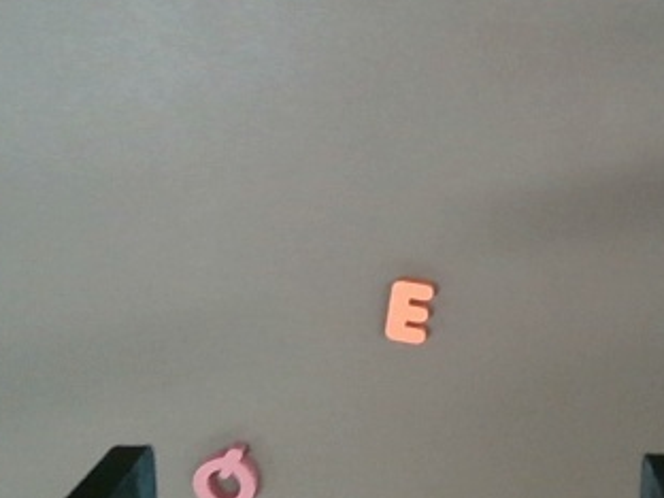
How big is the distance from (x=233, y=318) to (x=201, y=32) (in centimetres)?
14.5

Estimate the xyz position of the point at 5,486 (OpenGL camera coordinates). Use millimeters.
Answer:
(-175, -128, -488)

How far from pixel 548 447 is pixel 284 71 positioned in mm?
237

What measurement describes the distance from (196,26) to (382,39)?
0.293 ft

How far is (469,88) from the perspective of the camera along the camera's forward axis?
1.275ft

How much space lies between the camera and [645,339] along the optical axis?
40.9 cm

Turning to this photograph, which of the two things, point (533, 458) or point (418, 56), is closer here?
point (418, 56)

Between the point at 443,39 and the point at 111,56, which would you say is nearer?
the point at 443,39

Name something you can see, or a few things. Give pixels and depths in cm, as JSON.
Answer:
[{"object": "pink letter", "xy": [226, 475], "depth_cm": 45.8}]

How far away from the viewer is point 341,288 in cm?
42.7

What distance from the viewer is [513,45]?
0.380 meters

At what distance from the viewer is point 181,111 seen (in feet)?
1.360

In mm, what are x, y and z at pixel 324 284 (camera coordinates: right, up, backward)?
(-3, -17, -428)

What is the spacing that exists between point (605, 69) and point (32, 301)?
0.314m

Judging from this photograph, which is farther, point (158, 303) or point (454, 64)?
point (158, 303)

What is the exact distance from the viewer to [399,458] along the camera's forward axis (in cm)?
44.8

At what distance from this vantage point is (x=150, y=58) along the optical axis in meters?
0.410

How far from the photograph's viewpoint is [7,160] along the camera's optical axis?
1.429 ft
